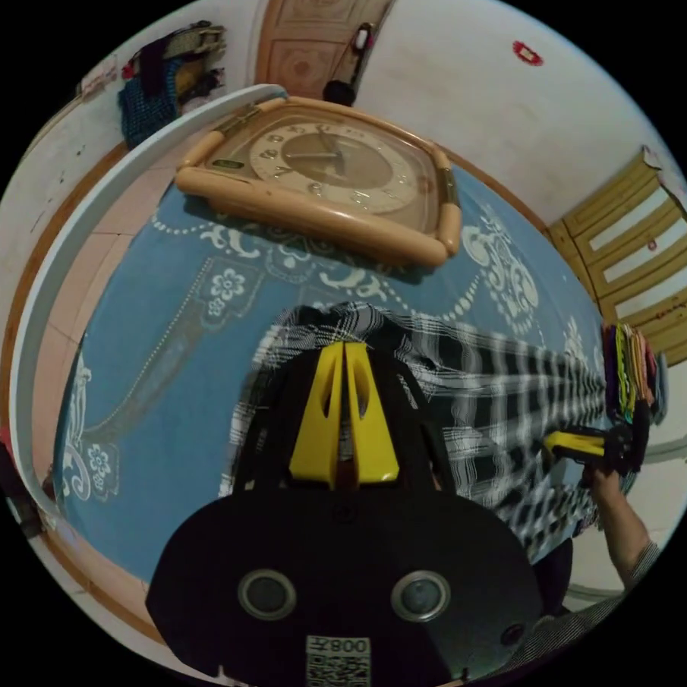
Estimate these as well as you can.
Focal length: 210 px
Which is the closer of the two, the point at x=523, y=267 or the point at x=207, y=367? the point at x=207, y=367
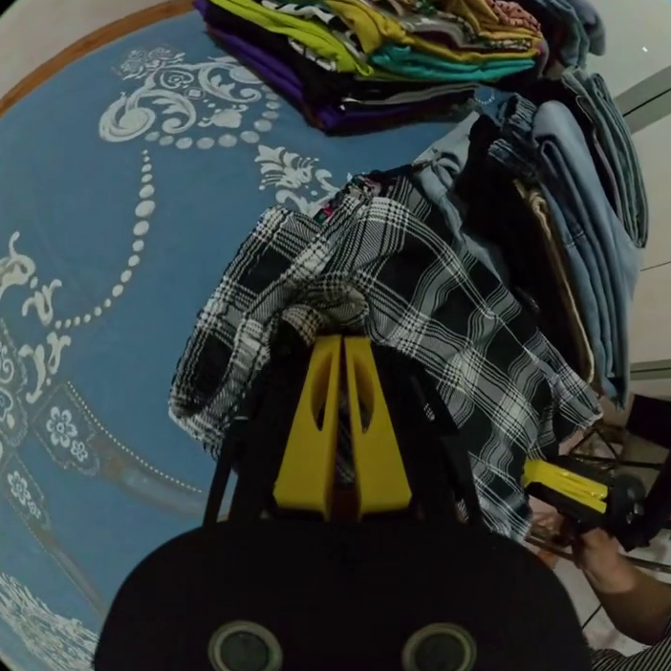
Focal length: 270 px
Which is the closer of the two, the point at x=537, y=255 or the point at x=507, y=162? the point at x=507, y=162
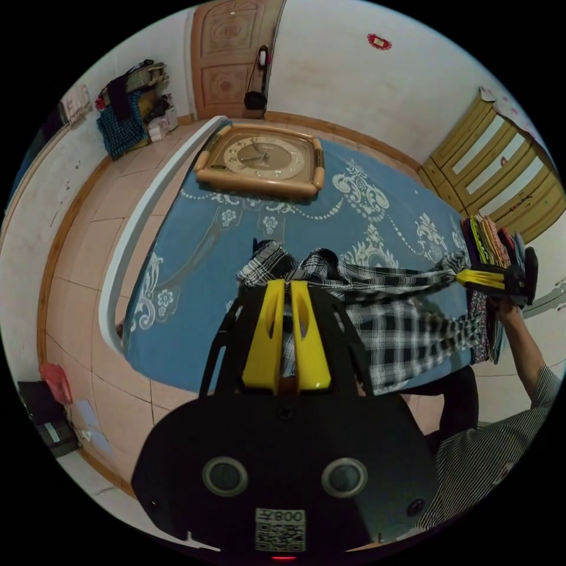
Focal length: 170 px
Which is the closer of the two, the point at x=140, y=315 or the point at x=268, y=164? the point at x=140, y=315
